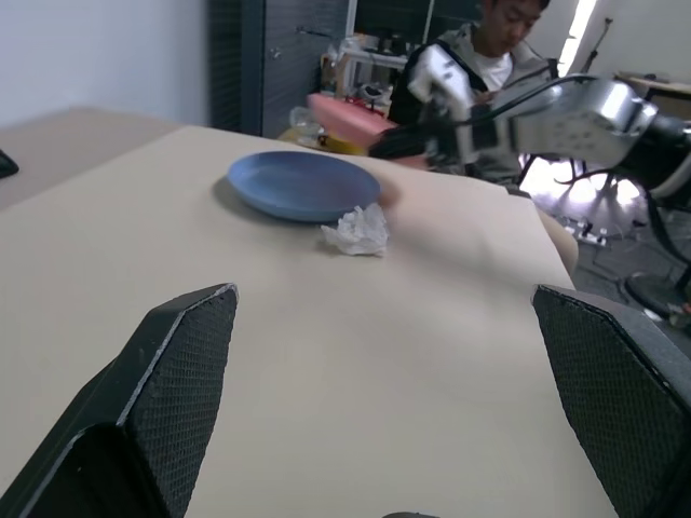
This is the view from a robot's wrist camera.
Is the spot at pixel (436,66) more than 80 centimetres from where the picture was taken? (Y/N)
N
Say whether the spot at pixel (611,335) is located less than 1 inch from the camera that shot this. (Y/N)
N
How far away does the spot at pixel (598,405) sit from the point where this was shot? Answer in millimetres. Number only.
76
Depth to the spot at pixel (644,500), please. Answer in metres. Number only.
0.064
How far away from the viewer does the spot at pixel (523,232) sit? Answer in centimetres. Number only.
56.0
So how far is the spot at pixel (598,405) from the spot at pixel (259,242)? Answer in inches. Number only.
15.3
